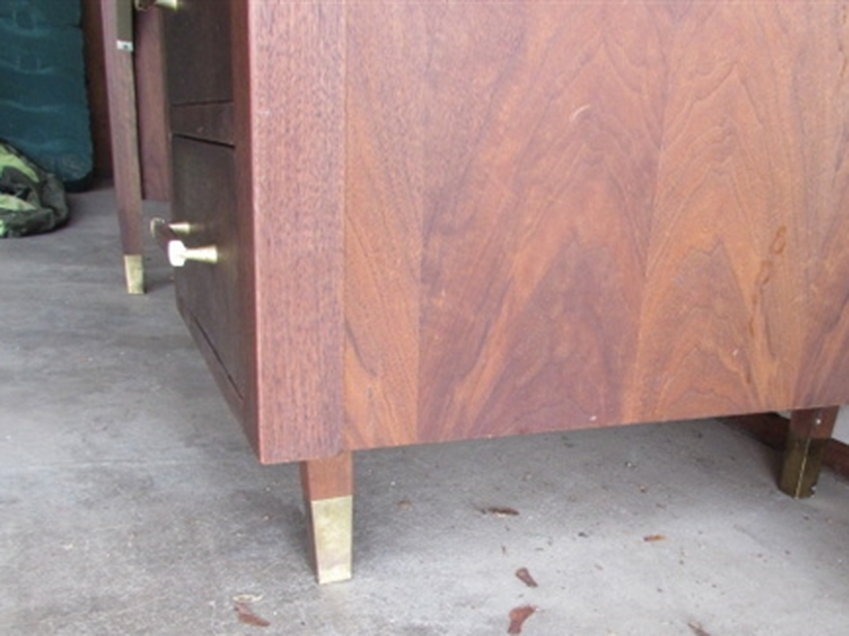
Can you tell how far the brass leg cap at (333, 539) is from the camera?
1.246 meters
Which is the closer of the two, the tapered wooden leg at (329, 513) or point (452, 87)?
point (452, 87)
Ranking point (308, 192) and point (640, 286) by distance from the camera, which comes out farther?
point (640, 286)
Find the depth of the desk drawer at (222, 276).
1.153 meters
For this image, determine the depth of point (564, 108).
1.073 meters
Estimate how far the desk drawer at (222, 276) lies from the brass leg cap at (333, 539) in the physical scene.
0.296 meters
